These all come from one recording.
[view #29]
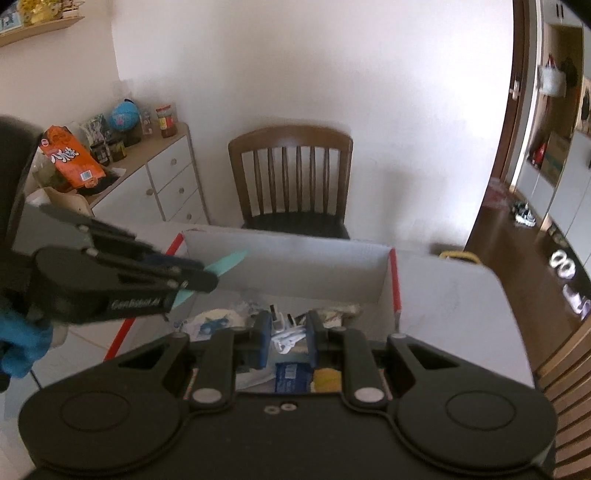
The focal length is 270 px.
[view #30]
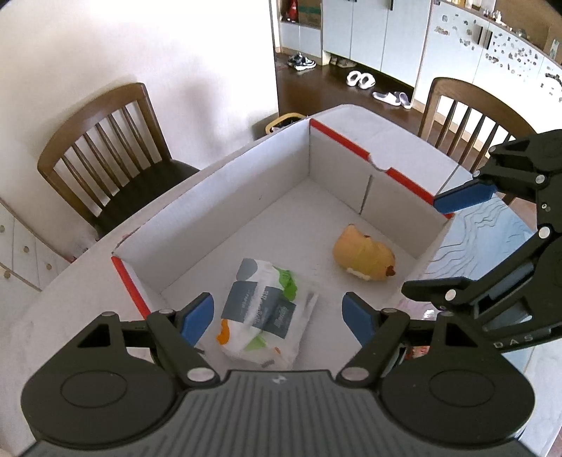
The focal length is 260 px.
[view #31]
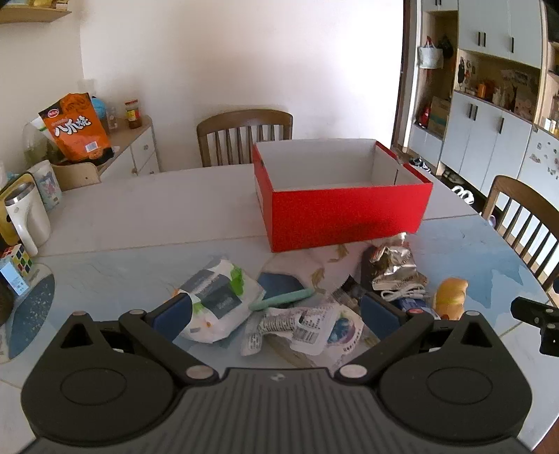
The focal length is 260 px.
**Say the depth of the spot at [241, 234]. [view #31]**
about 18.0in

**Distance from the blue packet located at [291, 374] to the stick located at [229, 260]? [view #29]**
about 6.1in

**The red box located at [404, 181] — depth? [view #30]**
about 9.9in

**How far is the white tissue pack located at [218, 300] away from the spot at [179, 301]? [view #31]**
about 7.6in

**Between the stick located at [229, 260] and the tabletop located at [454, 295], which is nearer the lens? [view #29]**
the stick

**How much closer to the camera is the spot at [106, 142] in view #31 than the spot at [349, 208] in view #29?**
21.0in

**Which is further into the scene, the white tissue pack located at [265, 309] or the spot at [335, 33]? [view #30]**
the spot at [335, 33]

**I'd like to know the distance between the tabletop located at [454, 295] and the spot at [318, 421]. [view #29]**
about 16.6in

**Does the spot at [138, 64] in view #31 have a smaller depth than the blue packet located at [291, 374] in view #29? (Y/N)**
N

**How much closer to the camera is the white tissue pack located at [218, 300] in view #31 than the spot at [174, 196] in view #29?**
29.0in

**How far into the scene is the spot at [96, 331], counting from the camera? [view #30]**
about 2.9in

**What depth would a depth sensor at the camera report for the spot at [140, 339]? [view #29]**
about 10.5in

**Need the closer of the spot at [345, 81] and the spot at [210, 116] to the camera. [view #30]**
the spot at [210, 116]

